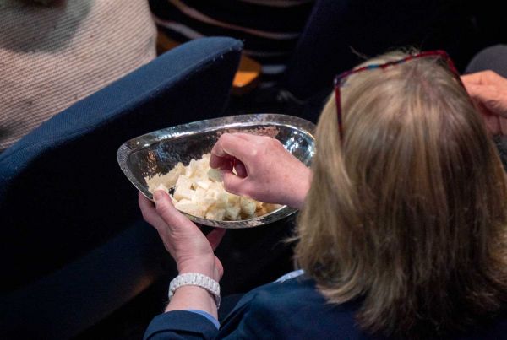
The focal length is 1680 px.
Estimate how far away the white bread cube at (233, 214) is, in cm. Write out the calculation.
Endpoints: (233, 206), (233, 221)
True size ≈ 1.9 cm
Size in the image = 221 - 206 = 15 px
Distance = focal length · true size / size in the image = 1680 · 1.9 / 15 = 212.8 cm
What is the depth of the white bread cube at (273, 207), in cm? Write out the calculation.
Endpoints: (263, 205), (281, 206)
True size ≈ 2.3 cm
Size in the image = √((281 - 263)² + (206 - 205)²) = 18 px
Distance = focal length · true size / size in the image = 1680 · 2.3 / 18 = 214.7 cm
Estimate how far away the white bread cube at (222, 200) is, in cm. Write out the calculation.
Endpoints: (224, 191), (224, 208)
True size ≈ 2.2 cm
Size in the image = 208 - 191 = 17 px
Distance = focal length · true size / size in the image = 1680 · 2.2 / 17 = 217.4 cm
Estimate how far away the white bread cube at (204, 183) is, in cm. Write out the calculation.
Endpoints: (194, 180), (211, 182)
True size ≈ 2.2 cm
Size in the image = √((211 - 194)² + (182 - 180)²) = 17 px
Distance = focal length · true size / size in the image = 1680 · 2.2 / 17 = 217.4 cm
